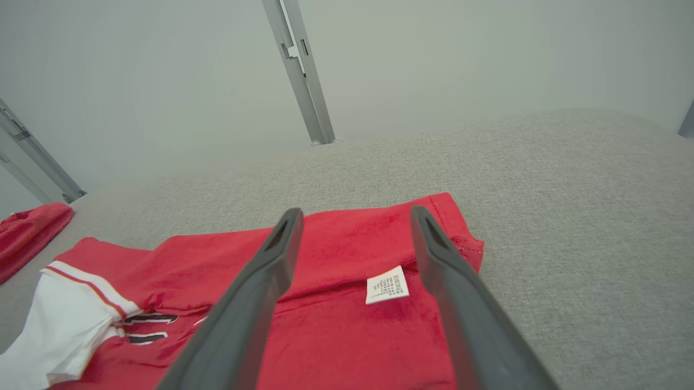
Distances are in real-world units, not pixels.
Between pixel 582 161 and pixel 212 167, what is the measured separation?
1.760ft

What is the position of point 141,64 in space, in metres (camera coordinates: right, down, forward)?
(-0.568, -0.359, 0.716)

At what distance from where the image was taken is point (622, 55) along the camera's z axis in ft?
1.892

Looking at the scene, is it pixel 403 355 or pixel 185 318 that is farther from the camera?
pixel 185 318

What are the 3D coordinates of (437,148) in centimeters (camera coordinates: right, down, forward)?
(12.0, -6.1, 35.6)

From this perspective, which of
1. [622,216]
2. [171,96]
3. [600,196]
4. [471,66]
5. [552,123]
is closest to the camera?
[622,216]

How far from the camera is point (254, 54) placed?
675 mm

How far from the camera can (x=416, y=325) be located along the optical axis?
6.77 inches

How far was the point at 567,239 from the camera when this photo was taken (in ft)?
0.670

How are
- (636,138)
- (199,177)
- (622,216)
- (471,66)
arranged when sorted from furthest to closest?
1. (471,66)
2. (199,177)
3. (636,138)
4. (622,216)

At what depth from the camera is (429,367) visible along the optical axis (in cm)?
15.0

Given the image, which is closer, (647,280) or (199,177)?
(647,280)

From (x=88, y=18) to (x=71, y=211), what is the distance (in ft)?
1.795

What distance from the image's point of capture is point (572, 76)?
61.7cm

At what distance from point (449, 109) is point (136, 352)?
0.739m

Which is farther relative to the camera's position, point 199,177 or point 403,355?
point 199,177

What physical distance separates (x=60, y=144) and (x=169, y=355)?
1.181 meters

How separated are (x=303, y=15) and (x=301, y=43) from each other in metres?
0.058

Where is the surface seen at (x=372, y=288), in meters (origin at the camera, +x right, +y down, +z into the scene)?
(0.017, 0.064, 0.181)

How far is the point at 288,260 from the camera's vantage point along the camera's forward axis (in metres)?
0.089

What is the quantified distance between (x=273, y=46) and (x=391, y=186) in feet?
1.825

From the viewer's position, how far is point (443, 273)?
7.7 centimetres

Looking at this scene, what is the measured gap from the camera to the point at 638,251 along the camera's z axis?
184 mm
